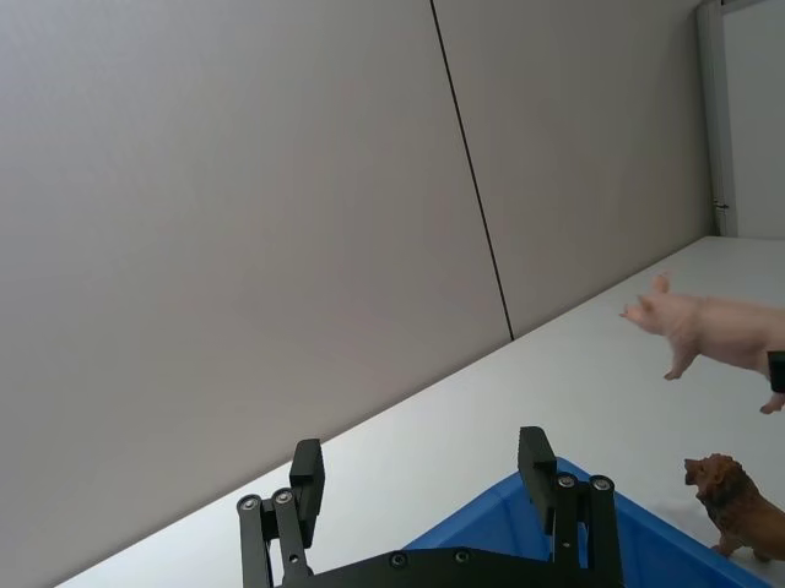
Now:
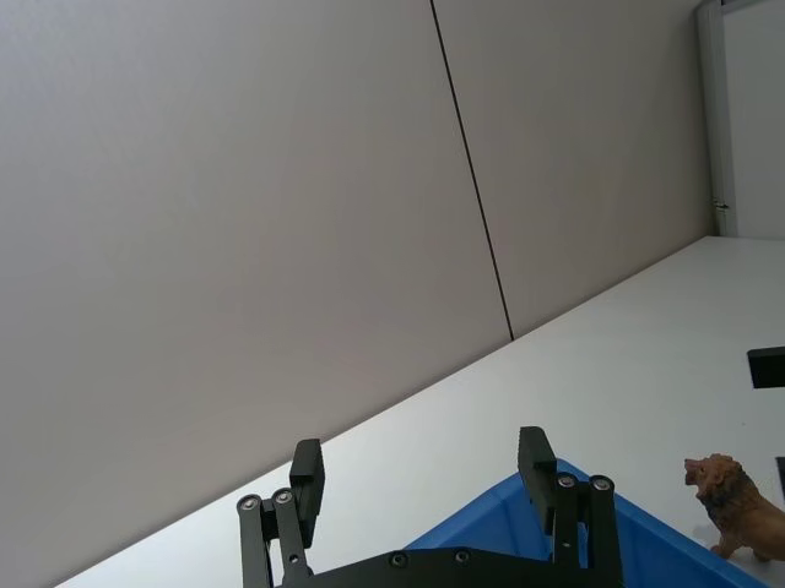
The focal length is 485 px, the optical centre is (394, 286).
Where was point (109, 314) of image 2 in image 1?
[109, 313]
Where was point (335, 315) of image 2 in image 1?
[335, 315]
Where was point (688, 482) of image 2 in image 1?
[688, 481]
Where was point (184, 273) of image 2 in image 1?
[184, 273]
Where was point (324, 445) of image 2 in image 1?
[324, 445]
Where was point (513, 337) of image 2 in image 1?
[513, 337]
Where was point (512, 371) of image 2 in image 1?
[512, 371]
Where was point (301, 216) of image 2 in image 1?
[301, 215]
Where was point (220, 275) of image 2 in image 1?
[220, 274]
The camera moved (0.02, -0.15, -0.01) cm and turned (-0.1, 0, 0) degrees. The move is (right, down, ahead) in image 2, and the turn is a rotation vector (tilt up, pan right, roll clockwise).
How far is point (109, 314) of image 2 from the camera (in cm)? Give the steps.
Same point in image 1: (109, 313)
Lens distortion: small
Without the rotation = (109, 313) rotated by (0.1, 0, 0) degrees = (109, 312)
Parallax in y = 312 - 314 = -2 px, too small to triangulate
Depth ≈ 42.4 cm
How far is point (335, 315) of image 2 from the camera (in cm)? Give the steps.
Same point in image 1: (335, 315)
Lens distortion: small
Without the rotation = (335, 315) rotated by (0.1, 0, 0) degrees = (335, 314)
Parallax in y = 314 - 315 = -1 px, too small to triangulate
Depth ≈ 52.7 cm
